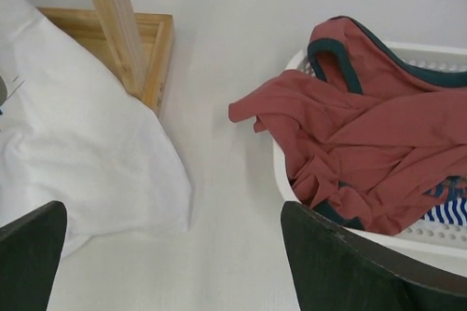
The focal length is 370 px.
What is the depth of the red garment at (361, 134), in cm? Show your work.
Physical size ~ 19.2 cm
Edges: (332, 207), (394, 55)
Size in the image = sqrt((394 - 332)**2 + (207 - 55)**2) = 164 px
Distance from the camera = focal length * physical size / size in the image = 370 * 19.2 / 164 = 43.3 cm
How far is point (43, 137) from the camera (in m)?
0.453
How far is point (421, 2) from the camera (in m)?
0.559
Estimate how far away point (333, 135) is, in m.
0.423
